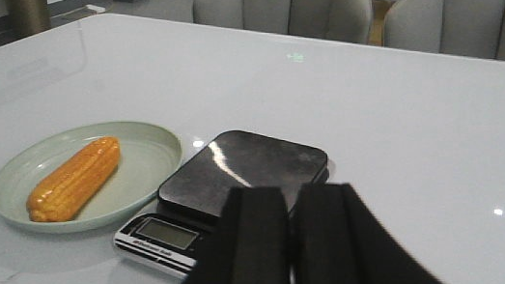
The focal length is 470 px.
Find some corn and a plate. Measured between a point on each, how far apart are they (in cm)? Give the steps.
Corn: at (61, 194), depth: about 46.0 cm
Plate: at (151, 151), depth: about 58.5 cm
Offset in the image plane: about 5.7 cm
Depth offset = 58.5 - 46.0 = 12.5 cm
Distance = sqrt(offset in the image plane^2 + depth offset^2) = sqrt(5.7^2 + 12.5^2) = 13.7 cm
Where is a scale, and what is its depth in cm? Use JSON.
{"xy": [163, 238], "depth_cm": 42.4}
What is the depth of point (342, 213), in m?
0.097
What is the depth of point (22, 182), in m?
0.530
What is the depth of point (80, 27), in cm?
112.1
